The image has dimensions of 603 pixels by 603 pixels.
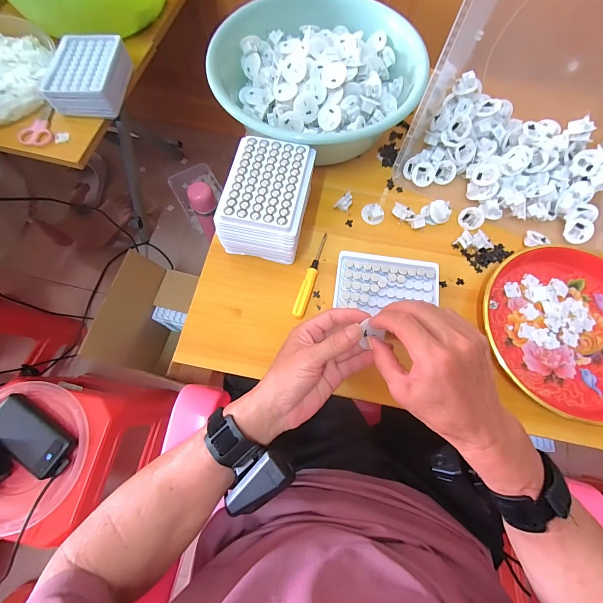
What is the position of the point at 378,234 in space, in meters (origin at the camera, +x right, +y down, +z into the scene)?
(0.112, -0.097, 0.450)

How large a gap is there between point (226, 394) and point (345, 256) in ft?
0.788

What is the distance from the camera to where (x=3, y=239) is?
59.4cm

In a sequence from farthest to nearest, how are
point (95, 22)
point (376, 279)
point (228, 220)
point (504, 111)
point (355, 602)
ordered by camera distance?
1. point (95, 22)
2. point (504, 111)
3. point (376, 279)
4. point (228, 220)
5. point (355, 602)

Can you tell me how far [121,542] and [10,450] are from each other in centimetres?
39.8

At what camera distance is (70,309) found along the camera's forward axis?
3.521 feet

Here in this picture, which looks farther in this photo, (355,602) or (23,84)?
(23,84)

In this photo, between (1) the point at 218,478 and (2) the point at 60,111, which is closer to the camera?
(1) the point at 218,478

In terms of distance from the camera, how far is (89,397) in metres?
0.567

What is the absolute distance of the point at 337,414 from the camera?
43.3 centimetres

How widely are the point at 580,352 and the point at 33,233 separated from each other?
1.141 metres

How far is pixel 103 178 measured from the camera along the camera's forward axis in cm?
96.5

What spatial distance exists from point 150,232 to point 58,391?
1.744ft

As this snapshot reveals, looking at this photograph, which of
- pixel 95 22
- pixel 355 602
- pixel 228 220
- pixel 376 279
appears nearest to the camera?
pixel 355 602

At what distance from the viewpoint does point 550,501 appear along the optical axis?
0.802ft

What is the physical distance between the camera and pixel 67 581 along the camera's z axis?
0.795 ft

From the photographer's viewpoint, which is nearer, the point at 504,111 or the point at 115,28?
the point at 504,111

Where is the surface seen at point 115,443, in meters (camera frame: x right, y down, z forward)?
(-0.343, 0.262, 0.573)

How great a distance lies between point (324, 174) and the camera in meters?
0.468

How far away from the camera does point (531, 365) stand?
0.385 meters

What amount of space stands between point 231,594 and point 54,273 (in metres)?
0.978

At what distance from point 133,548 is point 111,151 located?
1060 millimetres

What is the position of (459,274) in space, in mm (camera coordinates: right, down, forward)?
(218, -37, 426)
